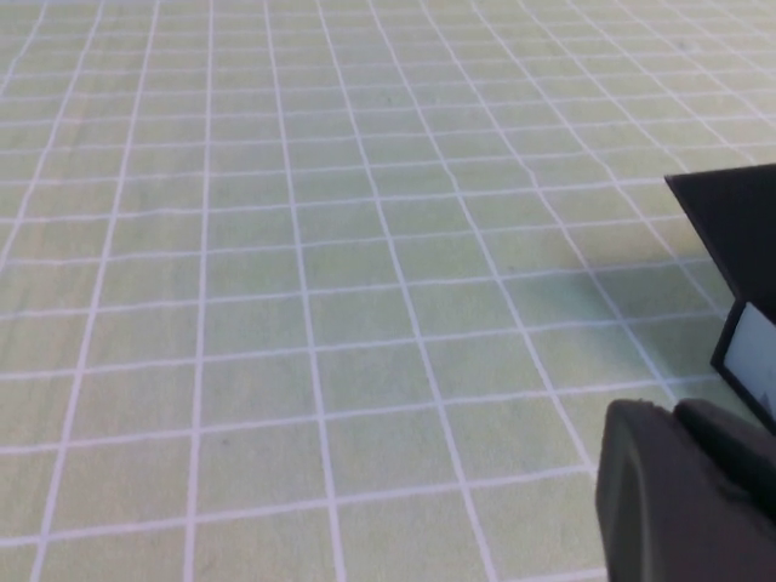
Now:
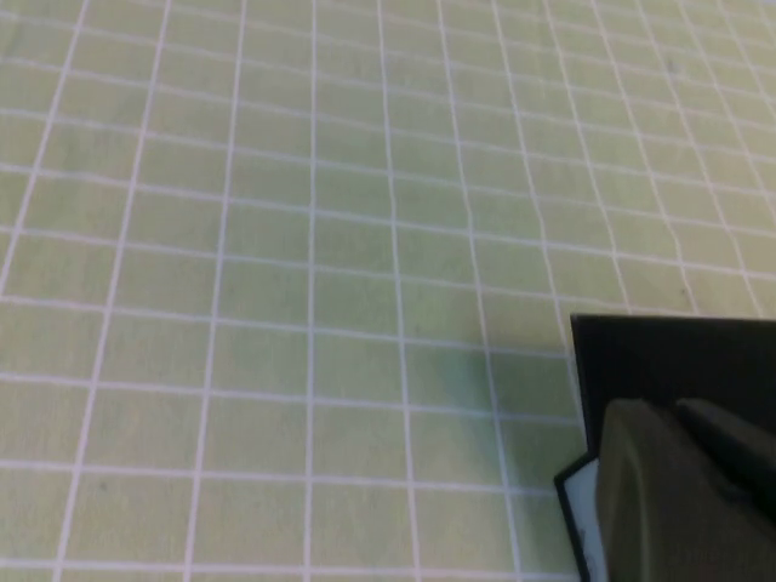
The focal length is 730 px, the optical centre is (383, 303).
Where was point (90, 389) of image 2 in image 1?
[196, 365]
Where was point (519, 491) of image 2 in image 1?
[676, 380]
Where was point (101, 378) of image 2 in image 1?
[205, 355]
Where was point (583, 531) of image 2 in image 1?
[762, 395]
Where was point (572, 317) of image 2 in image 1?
[670, 186]
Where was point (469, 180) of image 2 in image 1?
[522, 153]
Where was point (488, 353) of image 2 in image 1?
[592, 273]
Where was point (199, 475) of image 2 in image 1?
[323, 418]
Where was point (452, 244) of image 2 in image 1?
[523, 200]
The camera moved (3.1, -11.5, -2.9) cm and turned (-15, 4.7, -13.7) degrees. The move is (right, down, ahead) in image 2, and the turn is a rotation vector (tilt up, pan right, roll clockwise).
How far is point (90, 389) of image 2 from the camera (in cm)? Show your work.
In image 1: (196, 365)
Lens distortion: small
Without the rotation = (196, 365) rotated by (15, -4.7, 13.7) degrees = (140, 117)
Parallax in y = 117 − 389 = -272 px
Pixels from centre = 117 − 303 = -186 px
Depth = (focal length × move down − pixels from centre × move ahead) ÷ parallax = (730 × (-11.5) − (-186) × (-2.9)) ÷ (-272) = (-8395 − 539.4) ÷ (-272) = -8934.4 ÷ (-272) = 32.8 cm
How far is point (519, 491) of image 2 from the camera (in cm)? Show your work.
In image 1: (676, 380)
Lens distortion: small
Without the rotation = (676, 380) rotated by (15, -4.7, 13.7) degrees = (605, 248)
Parallax in y = 248 − 491 = -243 px
Pixels from centre = 248 − 303 = -55 px
Depth = (focal length × move down − pixels from centre × move ahead) ÷ parallax = (730 × (-11.5) − (-55) × (-2.9)) ÷ (-243) = (-8395 − 159.5) ÷ (-243) = -8554.5 ÷ (-243) = 35.2 cm
